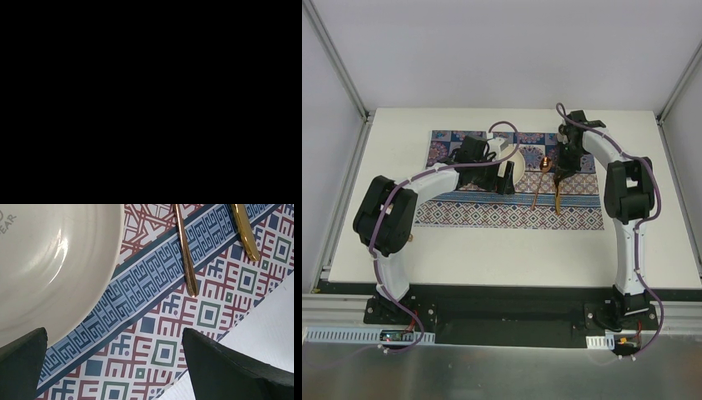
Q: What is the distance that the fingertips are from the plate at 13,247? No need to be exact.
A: Around 4 in.
